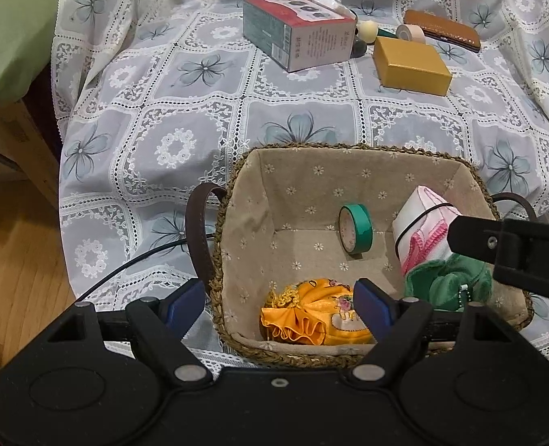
Quick check: how far is the red-topped box @ (299, 34) from the spot at pixel (232, 315), in millimeters?
297
Depth reading at the orange pouch @ (311, 316), in millimeters?
201
Find the distance between the folded white-and-pink cloth @ (424, 229) and the camera. Report lengths in millimeters.
242
Find the depth of the red-topped box @ (299, 34). Report lengths in millimeters.
294
Tell me whether the yellow box @ (412, 67) is closer to the camera than the brown case @ (442, 30). True or false?
True
How far is the lined woven basket @ (359, 176) from where the picture was taken, in millimeters?
279
what is distance of the spot at pixel (221, 209) to the camera
Report lengths in millimeters.
222
